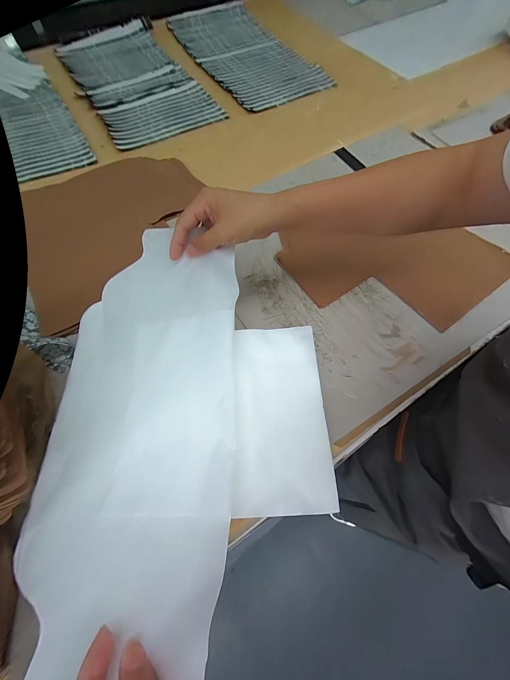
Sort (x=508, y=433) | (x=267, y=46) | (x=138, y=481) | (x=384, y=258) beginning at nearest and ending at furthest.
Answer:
(x=508, y=433) < (x=138, y=481) < (x=384, y=258) < (x=267, y=46)

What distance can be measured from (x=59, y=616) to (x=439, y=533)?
15.57 inches

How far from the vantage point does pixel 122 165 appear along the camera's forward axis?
1.565ft

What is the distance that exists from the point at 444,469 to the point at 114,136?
2.738 feet

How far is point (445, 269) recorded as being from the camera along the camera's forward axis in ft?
1.31

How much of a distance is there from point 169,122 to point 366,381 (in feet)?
2.24

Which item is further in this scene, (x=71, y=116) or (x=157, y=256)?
(x=71, y=116)

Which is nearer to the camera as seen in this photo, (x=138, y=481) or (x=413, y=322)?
(x=138, y=481)

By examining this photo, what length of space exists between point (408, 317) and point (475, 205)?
155mm

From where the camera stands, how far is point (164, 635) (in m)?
0.17

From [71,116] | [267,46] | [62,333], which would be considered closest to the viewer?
[62,333]

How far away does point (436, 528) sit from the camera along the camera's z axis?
322 mm

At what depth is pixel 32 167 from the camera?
20.60 inches

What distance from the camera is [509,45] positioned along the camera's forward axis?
0.65 metres

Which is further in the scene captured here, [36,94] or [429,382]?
[36,94]

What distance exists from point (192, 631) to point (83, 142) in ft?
2.52

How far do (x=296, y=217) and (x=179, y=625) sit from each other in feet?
1.19

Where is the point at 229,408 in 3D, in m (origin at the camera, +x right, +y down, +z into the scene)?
(-0.029, 0.079, 0.294)

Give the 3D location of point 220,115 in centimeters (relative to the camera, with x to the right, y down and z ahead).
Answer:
(-7.9, -51.3, 58.4)

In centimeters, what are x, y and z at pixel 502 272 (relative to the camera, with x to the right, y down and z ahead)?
(37.8, -10.3, 39.2)

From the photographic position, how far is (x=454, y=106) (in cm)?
61.1

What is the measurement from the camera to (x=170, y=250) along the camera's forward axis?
0.997 ft

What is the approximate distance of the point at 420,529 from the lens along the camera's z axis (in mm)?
334
